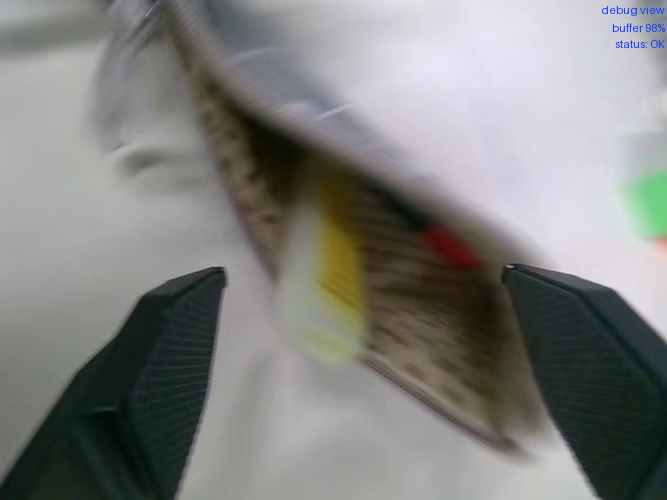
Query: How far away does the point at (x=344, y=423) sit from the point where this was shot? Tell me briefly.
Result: I'd estimate 7.0 in.
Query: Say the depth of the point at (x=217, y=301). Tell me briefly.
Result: Approximately 3.8 in.
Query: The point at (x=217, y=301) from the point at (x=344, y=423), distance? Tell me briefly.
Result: They're about 4.3 in apart.
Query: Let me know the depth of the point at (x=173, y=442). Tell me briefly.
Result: 2.7 in or so.
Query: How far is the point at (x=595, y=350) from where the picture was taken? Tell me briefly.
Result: Approximately 2.7 in.
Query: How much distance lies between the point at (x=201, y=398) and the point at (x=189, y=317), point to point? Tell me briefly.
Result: Estimated: 0.7 in.
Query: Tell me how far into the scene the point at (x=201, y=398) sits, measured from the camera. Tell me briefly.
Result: Somewhere near 3.3 in.
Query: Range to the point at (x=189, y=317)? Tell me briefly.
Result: About 3.1 in from the camera.
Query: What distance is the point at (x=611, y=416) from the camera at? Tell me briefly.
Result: Depth: 2.6 in.
